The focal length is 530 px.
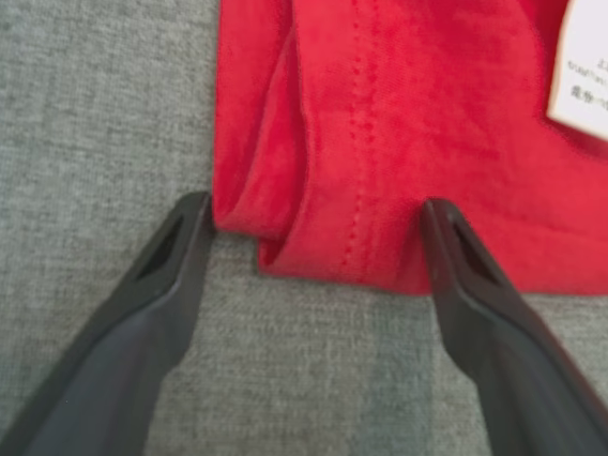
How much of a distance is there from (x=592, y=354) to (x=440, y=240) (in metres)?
0.050

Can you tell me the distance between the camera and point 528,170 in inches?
4.44

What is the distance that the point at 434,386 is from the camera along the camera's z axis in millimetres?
102

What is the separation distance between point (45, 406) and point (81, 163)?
0.042 meters

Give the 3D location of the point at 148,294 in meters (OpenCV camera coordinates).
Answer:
(-0.023, 0.010, 0.077)

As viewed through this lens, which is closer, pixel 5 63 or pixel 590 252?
pixel 5 63

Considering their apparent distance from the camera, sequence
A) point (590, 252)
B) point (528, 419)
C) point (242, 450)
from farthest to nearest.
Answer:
1. point (590, 252)
2. point (242, 450)
3. point (528, 419)

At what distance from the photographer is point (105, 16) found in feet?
0.306

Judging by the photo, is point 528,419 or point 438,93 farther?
point 438,93

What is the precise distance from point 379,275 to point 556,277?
0.041 m

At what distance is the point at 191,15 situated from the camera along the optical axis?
0.098m

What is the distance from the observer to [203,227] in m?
0.090

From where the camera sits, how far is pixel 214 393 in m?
0.091

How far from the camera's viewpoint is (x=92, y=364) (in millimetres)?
69

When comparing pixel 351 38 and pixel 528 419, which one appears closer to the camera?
pixel 528 419

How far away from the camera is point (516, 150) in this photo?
0.369 ft

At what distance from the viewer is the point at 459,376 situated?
0.341ft

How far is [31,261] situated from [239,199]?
35mm

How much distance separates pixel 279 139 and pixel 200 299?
3.2 cm

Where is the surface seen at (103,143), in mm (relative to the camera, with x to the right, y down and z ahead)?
(-35, -15, 90)

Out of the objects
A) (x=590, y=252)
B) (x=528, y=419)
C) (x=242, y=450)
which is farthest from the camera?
(x=590, y=252)

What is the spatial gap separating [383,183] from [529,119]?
0.128 ft

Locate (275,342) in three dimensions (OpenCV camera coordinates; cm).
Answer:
(-0.5, 2.0, 9.5)
